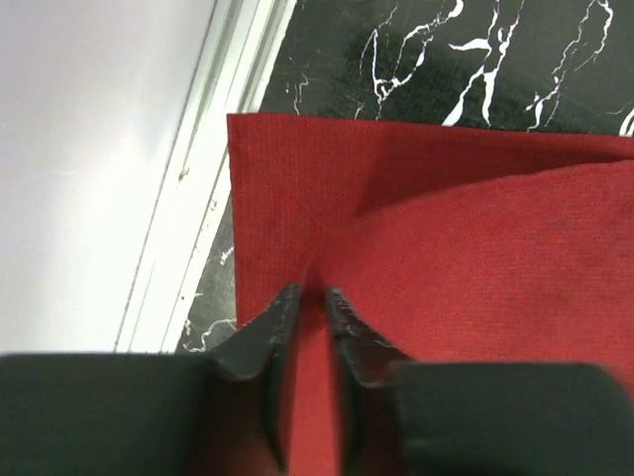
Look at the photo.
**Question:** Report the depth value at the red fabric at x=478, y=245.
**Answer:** 23.6 cm

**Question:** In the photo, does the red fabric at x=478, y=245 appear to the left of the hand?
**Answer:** no

